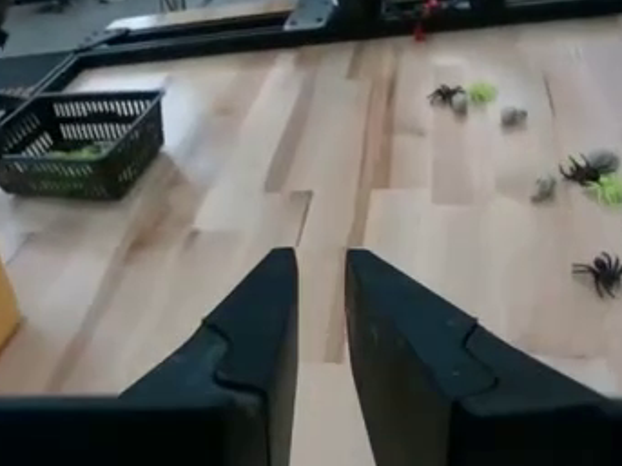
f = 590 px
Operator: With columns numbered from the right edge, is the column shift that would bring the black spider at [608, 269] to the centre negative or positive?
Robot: positive
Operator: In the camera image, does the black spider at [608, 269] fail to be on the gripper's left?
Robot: yes
